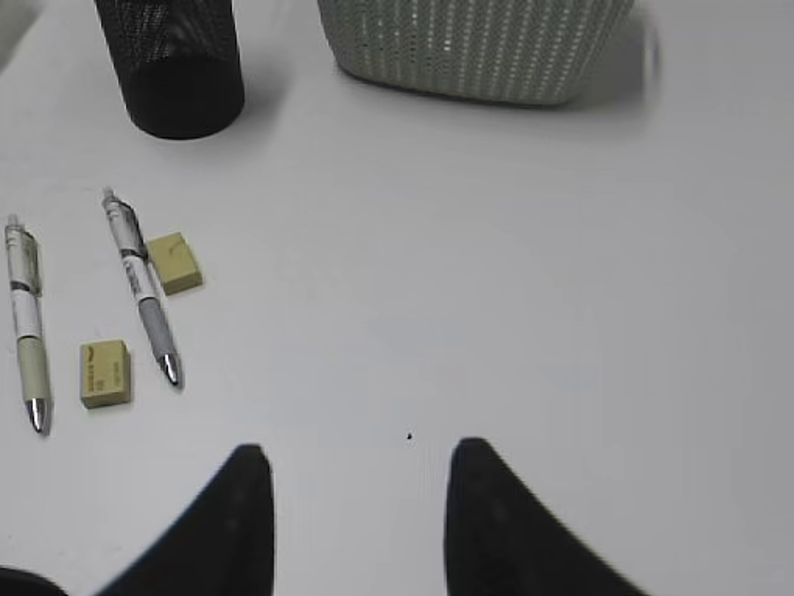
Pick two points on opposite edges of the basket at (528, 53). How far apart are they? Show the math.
Actual size ≈ 16.5 cm
Edge pixels: (333, 52), (600, 52)
Size in pixels = 600 - 333 = 267 px
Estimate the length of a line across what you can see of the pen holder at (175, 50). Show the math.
Actual size ≈ 7.1 cm
Edge pixels: (118, 73), (238, 56)
Size in pixels = sqrt((238 - 118)^2 + (73 - 56)^2) = 121 px
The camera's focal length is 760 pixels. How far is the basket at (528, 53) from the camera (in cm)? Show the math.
Distance from the camera = focal length * actual size / size in pixels = 760 * 16.5 / 267 = 47.0 cm
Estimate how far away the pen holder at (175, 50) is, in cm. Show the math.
Distance from the camera = focal length * actual size / size in pixels = 760 * 7.1 / 121 = 44.6 cm
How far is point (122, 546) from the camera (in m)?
0.329
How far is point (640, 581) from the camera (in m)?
0.323
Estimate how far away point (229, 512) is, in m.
0.093
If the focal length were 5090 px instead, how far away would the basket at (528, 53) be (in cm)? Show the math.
Distance from the camera = focal length * actual size / size in pixels = 5090 * 16.5 / 267 = 314.6 cm
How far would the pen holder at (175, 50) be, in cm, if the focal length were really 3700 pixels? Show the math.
Distance from the camera = focal length * actual size / size in pixels = 3700 * 7.1 / 121 = 217.1 cm
